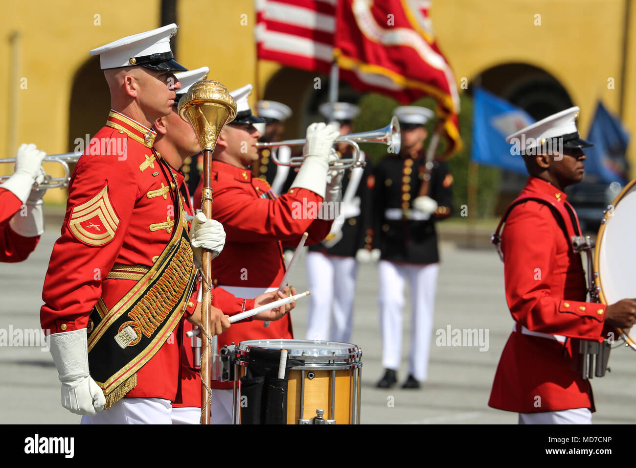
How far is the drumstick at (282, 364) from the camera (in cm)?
704.3
